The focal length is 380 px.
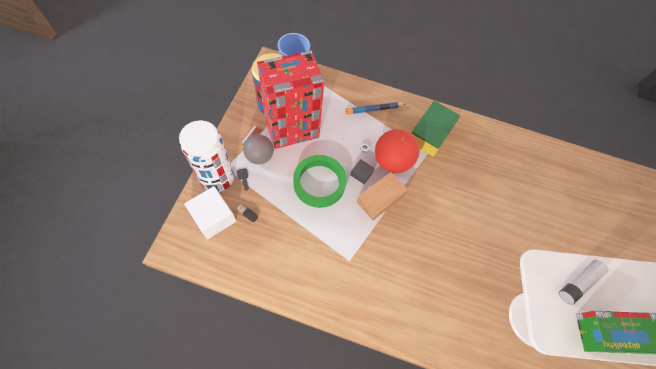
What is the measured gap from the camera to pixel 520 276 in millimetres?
682

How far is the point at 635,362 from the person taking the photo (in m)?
0.465

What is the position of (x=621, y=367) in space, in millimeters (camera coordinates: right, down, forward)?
(484, 301, 629)

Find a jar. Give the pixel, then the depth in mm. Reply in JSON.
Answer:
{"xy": [206, 155], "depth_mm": 589}

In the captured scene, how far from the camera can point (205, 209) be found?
25.41 inches

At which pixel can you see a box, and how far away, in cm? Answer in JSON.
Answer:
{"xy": [291, 98], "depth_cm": 62.7}

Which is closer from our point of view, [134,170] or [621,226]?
[621,226]

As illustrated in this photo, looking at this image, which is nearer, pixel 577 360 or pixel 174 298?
pixel 577 360

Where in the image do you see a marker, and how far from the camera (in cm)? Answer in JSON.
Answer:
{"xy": [373, 107], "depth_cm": 79.9}

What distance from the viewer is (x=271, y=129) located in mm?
703

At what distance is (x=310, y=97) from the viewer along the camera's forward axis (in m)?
0.643

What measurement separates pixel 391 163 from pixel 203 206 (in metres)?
0.340

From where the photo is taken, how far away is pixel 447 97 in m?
1.843

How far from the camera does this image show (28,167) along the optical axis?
1.545 m

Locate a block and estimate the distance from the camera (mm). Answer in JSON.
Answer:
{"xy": [362, 171], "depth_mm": 726}

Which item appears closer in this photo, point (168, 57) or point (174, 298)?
point (174, 298)

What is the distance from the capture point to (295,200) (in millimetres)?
712

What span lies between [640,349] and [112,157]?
1732 millimetres

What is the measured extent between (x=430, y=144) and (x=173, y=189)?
115.6cm

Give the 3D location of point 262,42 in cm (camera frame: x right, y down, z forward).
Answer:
(-32.7, -70.8, 190.7)

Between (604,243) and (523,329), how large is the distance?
0.816 feet
